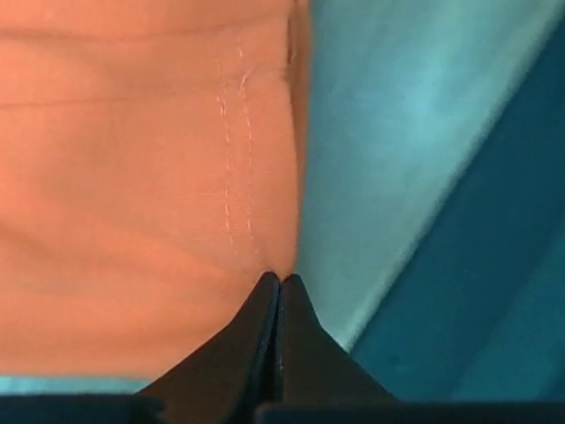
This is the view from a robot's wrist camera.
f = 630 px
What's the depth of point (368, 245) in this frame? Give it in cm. roughly 20.2 centimetres
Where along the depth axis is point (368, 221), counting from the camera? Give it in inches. roughly 7.9 inches
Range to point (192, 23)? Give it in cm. roughly 18.5 centimetres
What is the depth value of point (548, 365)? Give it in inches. roughly 8.3 inches
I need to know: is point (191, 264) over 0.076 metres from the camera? yes
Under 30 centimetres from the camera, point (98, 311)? yes
